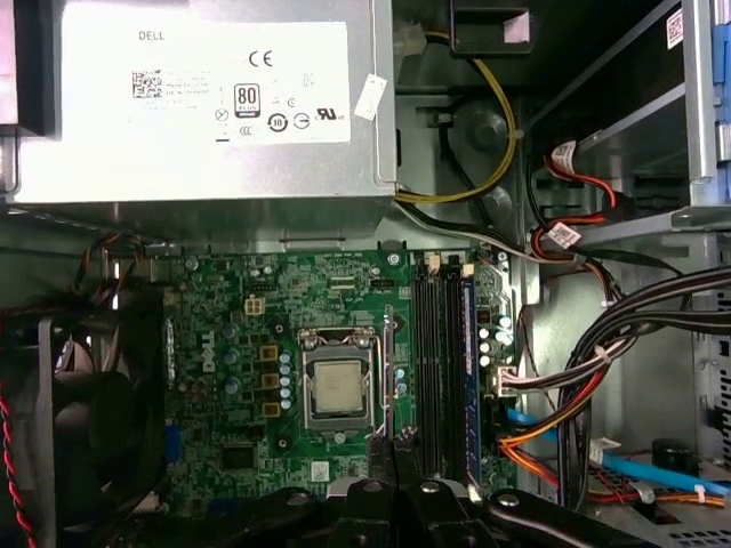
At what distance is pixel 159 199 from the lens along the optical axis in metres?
0.154

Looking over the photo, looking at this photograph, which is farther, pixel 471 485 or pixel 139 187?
pixel 471 485

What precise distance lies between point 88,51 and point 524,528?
0.192 metres

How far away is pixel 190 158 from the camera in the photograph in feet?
0.507

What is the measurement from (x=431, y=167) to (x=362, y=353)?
0.135m

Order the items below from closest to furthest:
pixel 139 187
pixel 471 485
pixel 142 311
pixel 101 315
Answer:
pixel 139 187 < pixel 101 315 < pixel 142 311 < pixel 471 485

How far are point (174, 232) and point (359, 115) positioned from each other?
14.0 centimetres

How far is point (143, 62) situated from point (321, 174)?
0.072 metres

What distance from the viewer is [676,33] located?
17.1cm

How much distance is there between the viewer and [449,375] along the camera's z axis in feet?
0.964

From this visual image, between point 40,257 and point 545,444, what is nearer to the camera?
point 40,257

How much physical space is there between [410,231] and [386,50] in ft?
0.527

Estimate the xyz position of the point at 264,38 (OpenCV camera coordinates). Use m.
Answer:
(-0.035, -0.084, 0.156)

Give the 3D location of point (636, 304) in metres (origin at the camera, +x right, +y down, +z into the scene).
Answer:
(0.147, 0.014, 0.242)

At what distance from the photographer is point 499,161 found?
31.4cm

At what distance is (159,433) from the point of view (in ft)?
0.780

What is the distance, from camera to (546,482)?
28.6cm

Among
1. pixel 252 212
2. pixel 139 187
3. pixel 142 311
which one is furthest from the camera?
pixel 142 311

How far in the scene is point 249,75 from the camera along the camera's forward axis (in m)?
0.156

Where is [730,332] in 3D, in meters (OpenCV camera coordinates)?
(0.172, 0.025, 0.210)

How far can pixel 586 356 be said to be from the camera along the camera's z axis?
25.7cm

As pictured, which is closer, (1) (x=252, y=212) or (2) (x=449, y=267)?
(1) (x=252, y=212)

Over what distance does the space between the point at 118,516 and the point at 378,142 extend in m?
0.194
